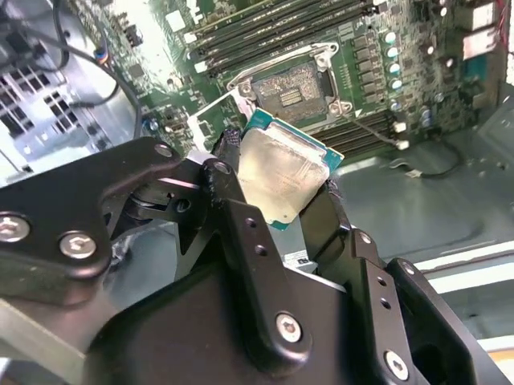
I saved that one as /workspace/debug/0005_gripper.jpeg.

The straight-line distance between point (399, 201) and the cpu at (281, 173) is eighteen centimetres.
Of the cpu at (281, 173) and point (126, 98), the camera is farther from point (126, 98).
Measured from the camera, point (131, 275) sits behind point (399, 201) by five centimetres.
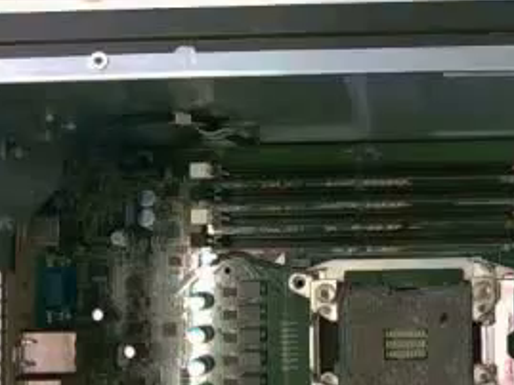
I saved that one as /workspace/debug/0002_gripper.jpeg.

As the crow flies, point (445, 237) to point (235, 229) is nine centimetres.
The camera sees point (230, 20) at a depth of twenty centimetres.
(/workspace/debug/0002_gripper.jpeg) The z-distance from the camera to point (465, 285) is thirty-two centimetres.
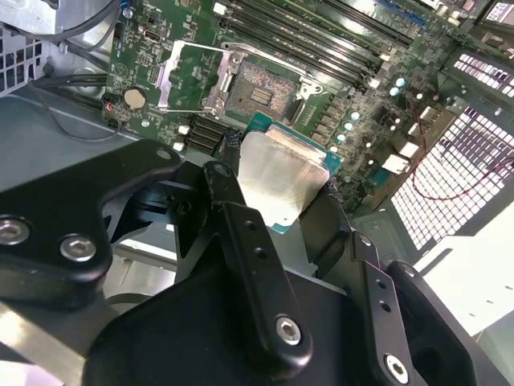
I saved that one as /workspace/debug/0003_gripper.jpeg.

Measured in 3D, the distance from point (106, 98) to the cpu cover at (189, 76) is eight centimetres.
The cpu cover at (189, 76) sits thirty centimetres from the camera.
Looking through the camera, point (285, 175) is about fourteen centimetres away.
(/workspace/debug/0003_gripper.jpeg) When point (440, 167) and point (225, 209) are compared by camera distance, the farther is point (440, 167).
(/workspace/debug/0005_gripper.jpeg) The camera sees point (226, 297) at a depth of seven centimetres.
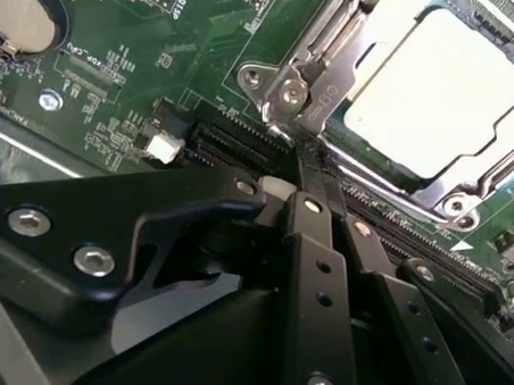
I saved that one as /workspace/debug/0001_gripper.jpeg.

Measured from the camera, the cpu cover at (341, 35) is thirteen centimetres away.
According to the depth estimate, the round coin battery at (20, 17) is thirteen centimetres from the camera.
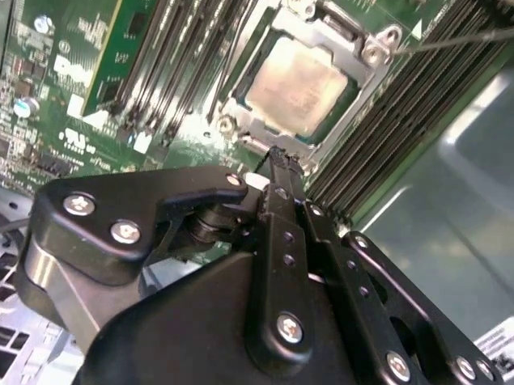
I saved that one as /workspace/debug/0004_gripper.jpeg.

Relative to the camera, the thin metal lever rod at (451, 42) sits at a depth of sixteen centimetres.
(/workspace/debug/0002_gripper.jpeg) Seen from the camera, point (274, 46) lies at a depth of twenty centimetres.
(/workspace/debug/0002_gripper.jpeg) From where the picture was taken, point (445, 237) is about thirty-three centimetres away.
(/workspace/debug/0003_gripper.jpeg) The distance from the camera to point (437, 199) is twenty-seven centimetres.
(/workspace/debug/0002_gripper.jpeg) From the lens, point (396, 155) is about thirty-four centimetres away.
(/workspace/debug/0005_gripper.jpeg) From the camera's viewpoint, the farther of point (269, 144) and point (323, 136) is point (323, 136).
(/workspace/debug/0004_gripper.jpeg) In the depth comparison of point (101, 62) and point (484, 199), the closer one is point (101, 62).
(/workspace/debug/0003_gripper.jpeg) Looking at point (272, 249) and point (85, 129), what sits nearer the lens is point (272, 249).
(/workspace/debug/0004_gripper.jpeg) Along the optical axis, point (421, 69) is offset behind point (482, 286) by three centimetres.
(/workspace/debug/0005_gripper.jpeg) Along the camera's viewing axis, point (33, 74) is twenty-eight centimetres out.
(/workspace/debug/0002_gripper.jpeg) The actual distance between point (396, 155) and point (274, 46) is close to fifteen centimetres.
